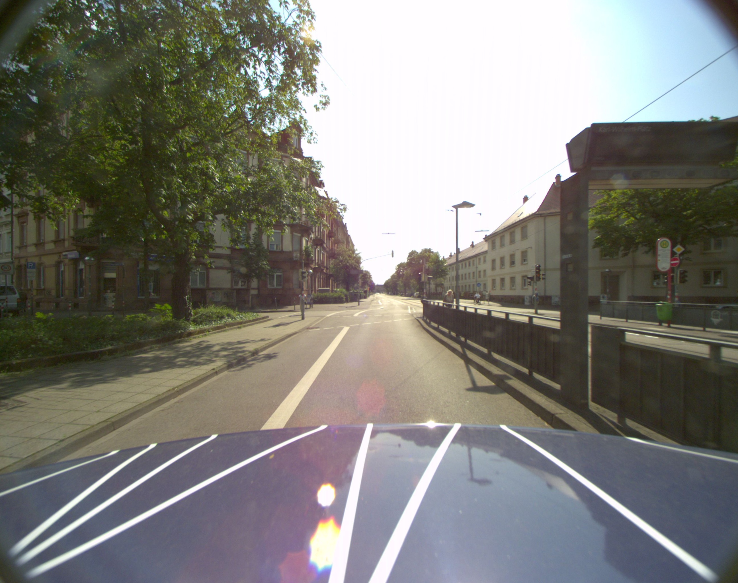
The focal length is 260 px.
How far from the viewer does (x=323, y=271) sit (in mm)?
35426

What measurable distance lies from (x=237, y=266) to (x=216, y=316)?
1195cm

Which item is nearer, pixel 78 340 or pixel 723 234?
pixel 78 340

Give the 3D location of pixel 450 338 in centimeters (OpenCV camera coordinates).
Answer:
(252, 138, 814)

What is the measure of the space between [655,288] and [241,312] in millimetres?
37794

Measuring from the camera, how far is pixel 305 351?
7.71m

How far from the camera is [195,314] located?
10736mm

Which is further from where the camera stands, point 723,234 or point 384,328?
point 723,234

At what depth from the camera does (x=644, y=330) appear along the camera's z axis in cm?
986

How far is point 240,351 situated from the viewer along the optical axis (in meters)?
7.32

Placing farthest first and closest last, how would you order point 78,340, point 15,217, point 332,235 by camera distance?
point 332,235 → point 15,217 → point 78,340

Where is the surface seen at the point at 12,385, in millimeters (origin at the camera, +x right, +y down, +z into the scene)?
(-5933, 1502, 4290)

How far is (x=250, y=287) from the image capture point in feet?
81.7

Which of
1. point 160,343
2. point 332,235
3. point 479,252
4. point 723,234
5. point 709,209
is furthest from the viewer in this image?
point 479,252

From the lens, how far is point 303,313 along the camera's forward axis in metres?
17.5

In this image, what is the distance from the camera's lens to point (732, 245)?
22309mm

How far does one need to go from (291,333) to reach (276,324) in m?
2.75

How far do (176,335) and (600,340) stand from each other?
13.5 m

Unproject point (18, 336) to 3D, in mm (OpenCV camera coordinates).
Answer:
(-7408, 889, 5457)

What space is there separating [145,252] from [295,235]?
1283 cm

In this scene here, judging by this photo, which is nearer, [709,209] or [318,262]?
[709,209]

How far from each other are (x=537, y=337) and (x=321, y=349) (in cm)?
756

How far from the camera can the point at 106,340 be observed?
5.88 meters
